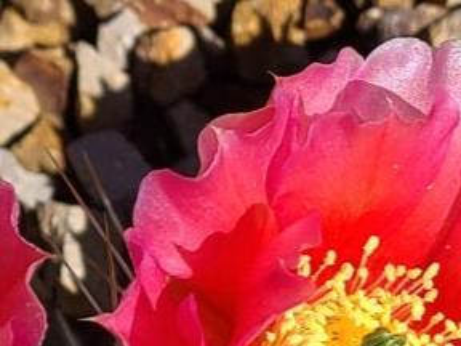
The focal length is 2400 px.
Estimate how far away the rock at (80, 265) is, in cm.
44.1
